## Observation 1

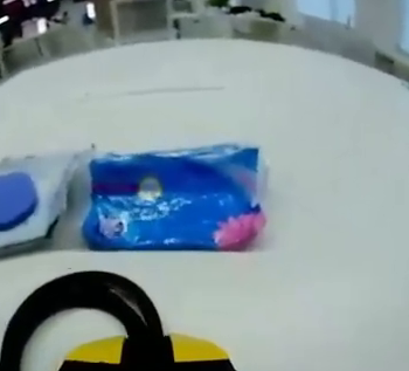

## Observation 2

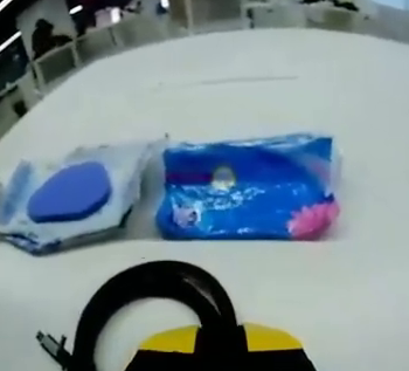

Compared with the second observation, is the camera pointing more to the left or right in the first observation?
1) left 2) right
2) right
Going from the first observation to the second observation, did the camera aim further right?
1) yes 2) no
2) no
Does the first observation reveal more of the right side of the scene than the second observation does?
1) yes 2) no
1) yes
